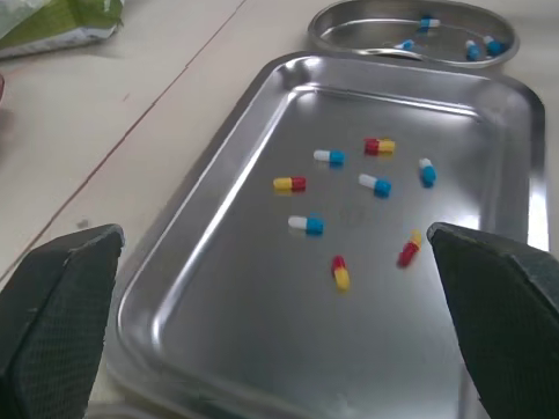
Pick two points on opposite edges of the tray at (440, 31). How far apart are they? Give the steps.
Real span ~ 17.7 cm
Edge pixels: (315, 16), (518, 41)
Apparent span = sqrt((518 - 315)**2 + (41 - 16)**2) = 205 px
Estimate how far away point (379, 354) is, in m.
0.229
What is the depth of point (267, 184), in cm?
32.0
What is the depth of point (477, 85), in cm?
34.4
